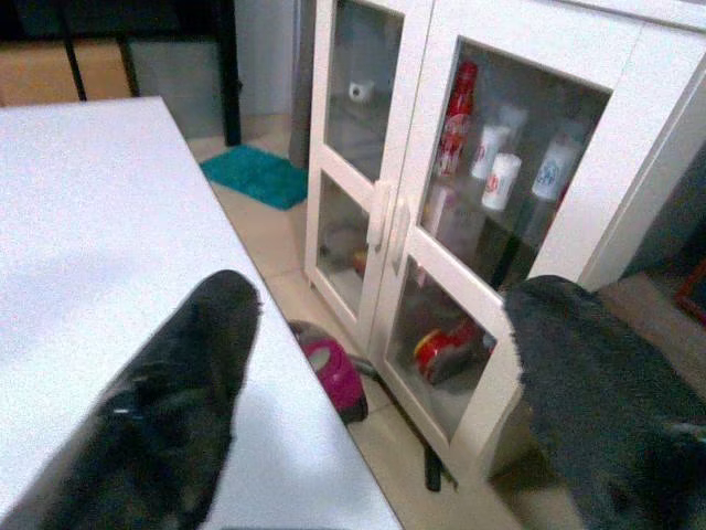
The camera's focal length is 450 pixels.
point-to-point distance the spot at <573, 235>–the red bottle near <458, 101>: 280 millimetres
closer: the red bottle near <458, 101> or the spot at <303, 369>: the spot at <303, 369>
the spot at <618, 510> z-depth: 65 millimetres
